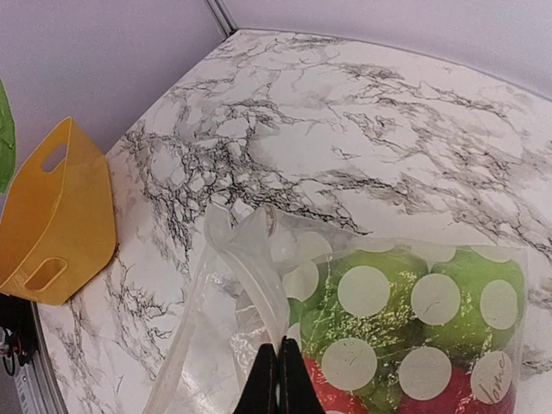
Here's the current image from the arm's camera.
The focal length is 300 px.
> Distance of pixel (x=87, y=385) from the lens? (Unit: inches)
11.1 in
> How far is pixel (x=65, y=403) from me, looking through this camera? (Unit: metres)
0.277 m
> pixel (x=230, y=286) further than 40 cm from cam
No
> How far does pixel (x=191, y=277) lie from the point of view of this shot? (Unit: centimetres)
30.9 cm
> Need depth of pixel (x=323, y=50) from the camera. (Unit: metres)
0.436 m
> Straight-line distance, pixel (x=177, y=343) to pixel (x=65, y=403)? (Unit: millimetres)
227 mm
